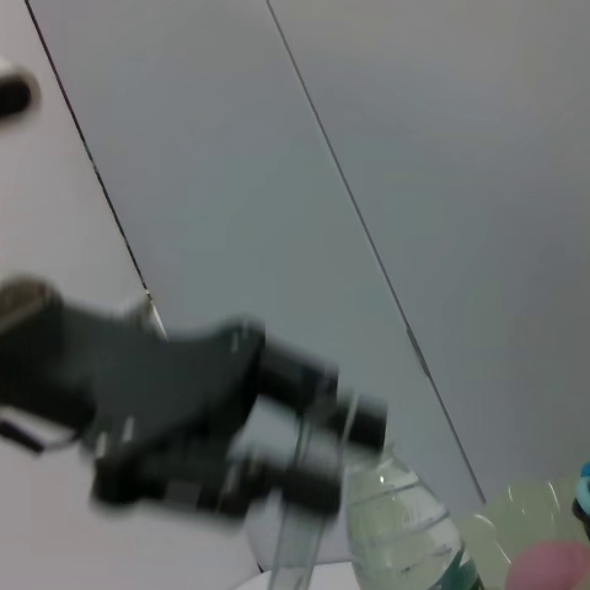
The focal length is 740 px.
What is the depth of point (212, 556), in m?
0.929
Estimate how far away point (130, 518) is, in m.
0.882
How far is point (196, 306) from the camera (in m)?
0.911
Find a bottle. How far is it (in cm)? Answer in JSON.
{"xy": [406, 540], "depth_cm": 37.8}
